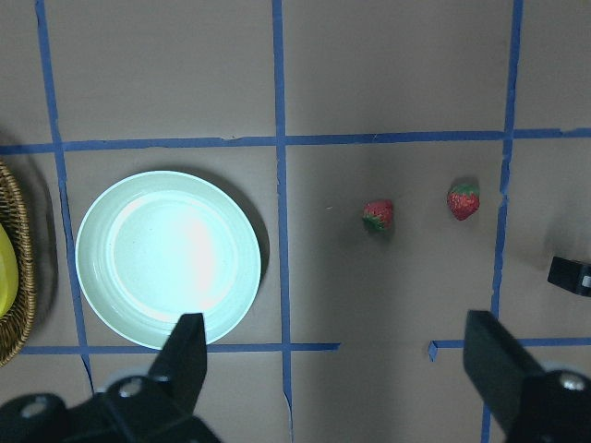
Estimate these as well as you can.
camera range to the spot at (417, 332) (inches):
19.5
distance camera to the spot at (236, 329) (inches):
19.6
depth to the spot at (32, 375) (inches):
20.2
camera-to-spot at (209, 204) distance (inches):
18.0
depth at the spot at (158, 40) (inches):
17.1
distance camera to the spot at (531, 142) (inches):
17.8
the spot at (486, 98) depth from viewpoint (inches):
17.4
